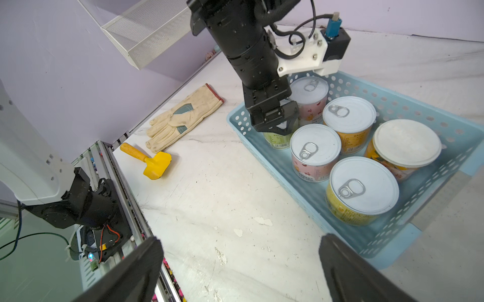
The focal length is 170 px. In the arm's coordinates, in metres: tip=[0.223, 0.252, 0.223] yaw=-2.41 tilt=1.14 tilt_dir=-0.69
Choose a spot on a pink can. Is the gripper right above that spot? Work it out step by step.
Pink can: at (310, 89)
Spot straight below the gripper: (281, 270)
Gap right in the image ~ 0.101 m
Gap up in the image ~ 0.273 m
Image right, in the arm's axes = (cos(yaw), sin(yaw)) = (cos(-2.41), sin(-2.41)) = (-0.744, -0.668)
Image up, in the arm's axes = (-sin(yaw), cos(yaw)) = (0.668, -0.744)
Move = gap right * image right + gap up * image up = 0.101 * (-0.744, -0.668) + 0.273 * (0.668, -0.744) = (0.107, -0.271) m
Target = tip + move = (0.223, 0.252) + (0.107, -0.271) = (0.330, -0.019) m
Length of the move = sqrt(0.107**2 + (-0.271)**2) = 0.291 m
Lined up (within 0.02 m)? 0.291 >= 0.02, so no
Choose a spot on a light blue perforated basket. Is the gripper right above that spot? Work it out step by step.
Light blue perforated basket: at (424, 193)
Spot straight below the gripper: (281, 270)
Gap right in the image ~ 0.187 m
Gap up in the image ~ 0.070 m
Image right, in the arm's axes = (cos(yaw), sin(yaw)) = (cos(-2.41), sin(-2.41)) = (-0.744, -0.668)
Image up, in the arm's axes = (-sin(yaw), cos(yaw)) = (0.668, -0.744)
Move = gap right * image right + gap up * image up = 0.187 * (-0.744, -0.668) + 0.070 * (0.668, -0.744) = (-0.092, -0.177) m
Target = tip + move = (0.223, 0.252) + (-0.092, -0.177) = (0.131, 0.075) m
Length of the move = sqrt((-0.092)**2 + (-0.177)**2) = 0.199 m
Lined up (within 0.02 m)? 0.199 >= 0.02, so no
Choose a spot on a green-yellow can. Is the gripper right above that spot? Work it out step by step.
Green-yellow can: at (277, 141)
Spot straight below the gripper: (281, 270)
Gap right in the image ~ 0.023 m (measured in the arm's xy plane; from this camera angle, the point appears left of the landing spot)
Gap up in the image ~ 0.196 m
Image right, in the arm's axes = (cos(yaw), sin(yaw)) = (cos(-2.41), sin(-2.41)) = (-0.744, -0.668)
Image up, in the arm's axes = (-sin(yaw), cos(yaw)) = (0.668, -0.744)
Move = gap right * image right + gap up * image up = 0.023 * (-0.744, -0.668) + 0.196 * (0.668, -0.744) = (0.114, -0.161) m
Target = tip + move = (0.223, 0.252) + (0.114, -0.161) = (0.337, 0.091) m
Length of the move = sqrt(0.114**2 + (-0.161)**2) = 0.197 m
Lined up (within 0.02 m)? 0.197 >= 0.02, so no
